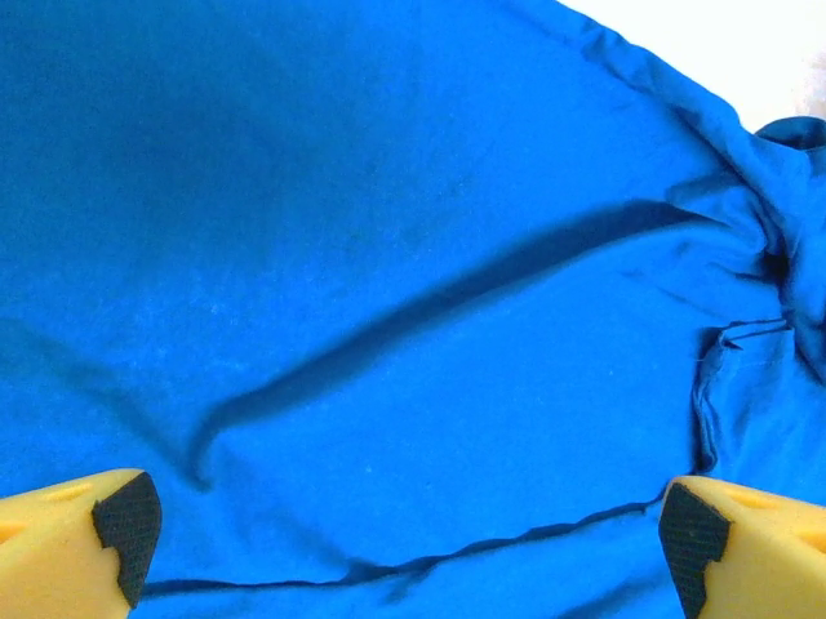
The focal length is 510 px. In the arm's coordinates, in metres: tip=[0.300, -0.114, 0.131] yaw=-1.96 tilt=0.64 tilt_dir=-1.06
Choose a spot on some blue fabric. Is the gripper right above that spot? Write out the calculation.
Blue fabric: at (414, 280)
Going straight down, the gripper lands at: (286, 409)
Error right in the image ≈ 0.055 m
Error up in the image ≈ 0.052 m
Image right, in the arm's axes = (cos(yaw), sin(yaw)) = (cos(-1.96), sin(-1.96)) = (-0.379, -0.925)
Image up, in the arm's axes = (-sin(yaw), cos(yaw)) = (0.925, -0.379)
Move = error right × image right + error up × image up = 0.055 × (-0.379, -0.925) + 0.052 × (0.925, -0.379) = (0.027, -0.071) m
Goal = tip + move = (0.300, -0.114) + (0.027, -0.071) = (0.327, -0.185) m
Length of the move = √(0.027² + (-0.071)²) = 0.076 m
Lined up (within 0.02 m)? 0.076 ≥ 0.02, so no
